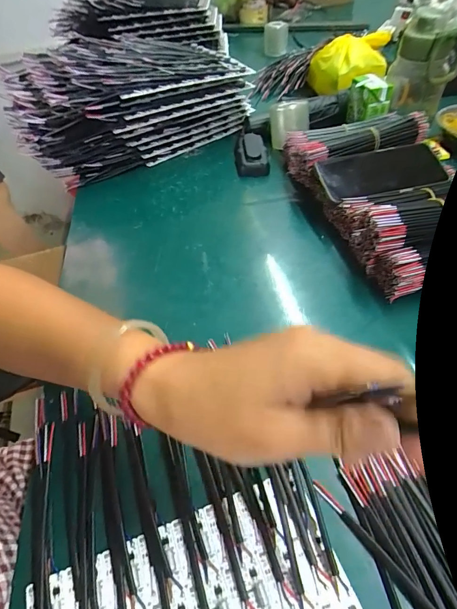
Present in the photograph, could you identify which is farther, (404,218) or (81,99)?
(81,99)

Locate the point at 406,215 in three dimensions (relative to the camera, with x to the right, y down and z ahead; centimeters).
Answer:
(18.3, -9.1, 36.7)

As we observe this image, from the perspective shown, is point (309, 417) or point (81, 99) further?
point (81, 99)

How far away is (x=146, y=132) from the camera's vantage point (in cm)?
58.4

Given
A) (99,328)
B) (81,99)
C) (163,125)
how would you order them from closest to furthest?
1. (99,328)
2. (81,99)
3. (163,125)

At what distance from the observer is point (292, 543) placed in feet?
0.83

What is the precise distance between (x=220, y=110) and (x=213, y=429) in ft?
2.00

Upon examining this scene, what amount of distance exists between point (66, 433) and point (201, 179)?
0.44 metres

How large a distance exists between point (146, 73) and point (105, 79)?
0.07 m

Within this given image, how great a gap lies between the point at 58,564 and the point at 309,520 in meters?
0.18

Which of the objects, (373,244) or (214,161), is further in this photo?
(214,161)

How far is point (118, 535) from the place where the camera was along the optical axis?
0.26m

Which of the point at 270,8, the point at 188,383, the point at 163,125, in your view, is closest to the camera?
the point at 188,383

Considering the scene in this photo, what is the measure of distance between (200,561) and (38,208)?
5.878 feet

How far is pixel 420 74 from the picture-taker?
523 mm

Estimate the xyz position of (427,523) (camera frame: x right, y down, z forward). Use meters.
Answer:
(0.138, 0.152, 0.248)

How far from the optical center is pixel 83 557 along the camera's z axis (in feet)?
0.83

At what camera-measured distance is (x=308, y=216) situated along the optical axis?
0.50 meters

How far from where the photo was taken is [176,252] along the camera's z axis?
18.48 inches

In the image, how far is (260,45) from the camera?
3.383 feet

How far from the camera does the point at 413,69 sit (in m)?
0.53

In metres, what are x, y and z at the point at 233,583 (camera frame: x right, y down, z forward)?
(0.003, 0.189, 0.240)

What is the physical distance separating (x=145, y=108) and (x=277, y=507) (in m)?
0.57
